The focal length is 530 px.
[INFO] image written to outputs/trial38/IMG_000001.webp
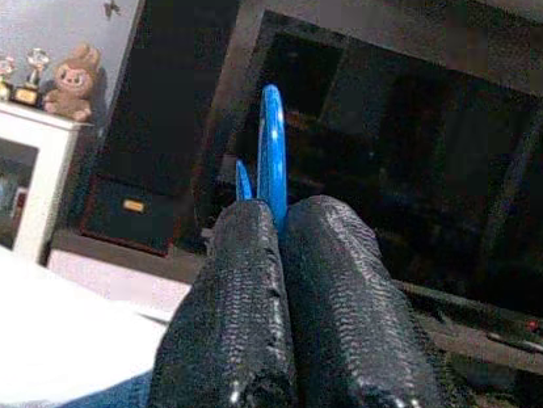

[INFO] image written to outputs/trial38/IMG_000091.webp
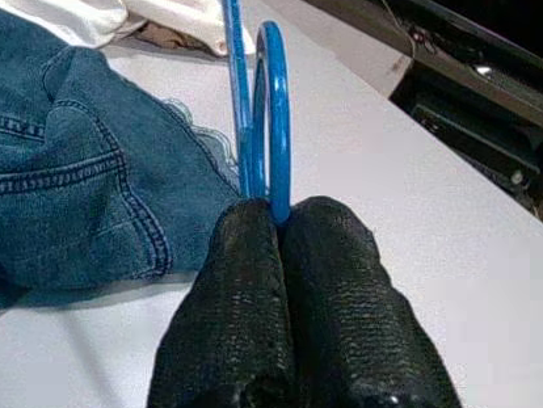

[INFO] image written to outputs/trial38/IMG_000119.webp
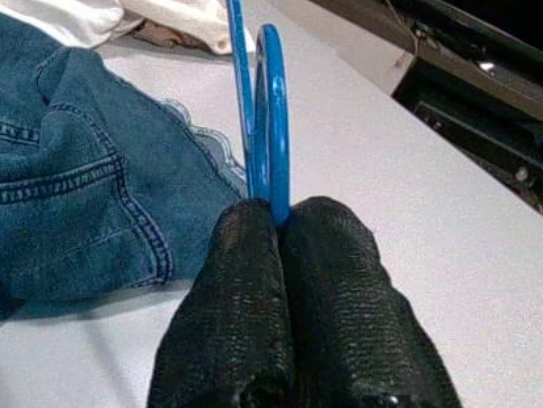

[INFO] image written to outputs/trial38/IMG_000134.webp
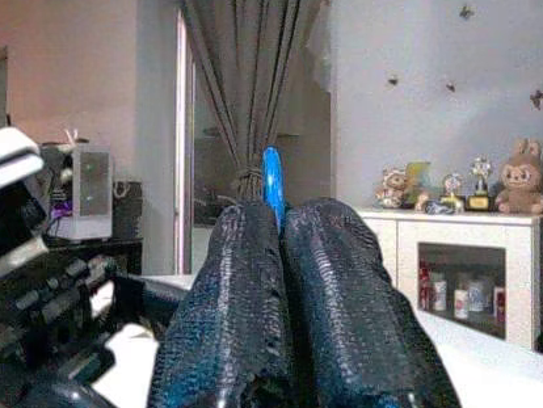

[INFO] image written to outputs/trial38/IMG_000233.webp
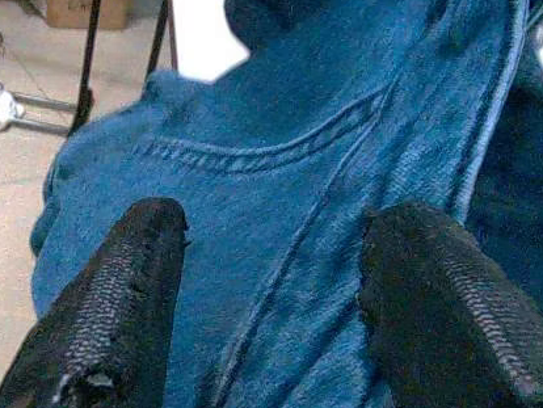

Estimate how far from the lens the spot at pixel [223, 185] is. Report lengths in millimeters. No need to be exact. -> 171 mm
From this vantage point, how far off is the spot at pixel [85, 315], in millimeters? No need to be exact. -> 63 mm
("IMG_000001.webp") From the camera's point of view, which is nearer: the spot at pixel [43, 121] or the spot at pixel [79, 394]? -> the spot at pixel [79, 394]
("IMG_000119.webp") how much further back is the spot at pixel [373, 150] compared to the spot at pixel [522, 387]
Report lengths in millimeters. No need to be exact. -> 186 mm
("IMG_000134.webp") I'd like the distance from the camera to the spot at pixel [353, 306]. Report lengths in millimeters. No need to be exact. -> 66 mm
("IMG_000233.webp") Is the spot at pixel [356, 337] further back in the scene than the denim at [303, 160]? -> no
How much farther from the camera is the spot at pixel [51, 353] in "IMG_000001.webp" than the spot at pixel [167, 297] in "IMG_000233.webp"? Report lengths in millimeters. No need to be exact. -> 305 mm
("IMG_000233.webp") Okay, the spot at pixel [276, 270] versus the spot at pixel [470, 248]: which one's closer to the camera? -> the spot at pixel [470, 248]
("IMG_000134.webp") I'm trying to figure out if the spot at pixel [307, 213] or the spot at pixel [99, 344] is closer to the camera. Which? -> the spot at pixel [307, 213]
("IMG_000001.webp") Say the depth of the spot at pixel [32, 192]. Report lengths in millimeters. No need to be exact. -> 1214 mm
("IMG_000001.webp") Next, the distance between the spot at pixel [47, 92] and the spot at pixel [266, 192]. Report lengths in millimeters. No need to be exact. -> 1541 mm
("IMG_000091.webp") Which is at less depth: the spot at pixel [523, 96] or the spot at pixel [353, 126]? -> the spot at pixel [353, 126]
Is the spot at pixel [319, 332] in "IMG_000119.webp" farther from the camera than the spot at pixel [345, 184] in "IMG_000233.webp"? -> no
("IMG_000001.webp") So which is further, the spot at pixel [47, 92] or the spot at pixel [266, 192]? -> the spot at pixel [47, 92]
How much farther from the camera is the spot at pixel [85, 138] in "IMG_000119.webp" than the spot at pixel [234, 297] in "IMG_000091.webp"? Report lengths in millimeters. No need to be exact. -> 197 mm
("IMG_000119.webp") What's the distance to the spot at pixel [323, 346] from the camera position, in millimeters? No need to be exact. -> 63 mm
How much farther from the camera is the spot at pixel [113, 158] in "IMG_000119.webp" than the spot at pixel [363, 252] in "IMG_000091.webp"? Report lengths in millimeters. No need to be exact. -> 203 mm
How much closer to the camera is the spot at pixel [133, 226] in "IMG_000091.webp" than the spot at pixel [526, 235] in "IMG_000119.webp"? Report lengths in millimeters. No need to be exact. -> 281 mm
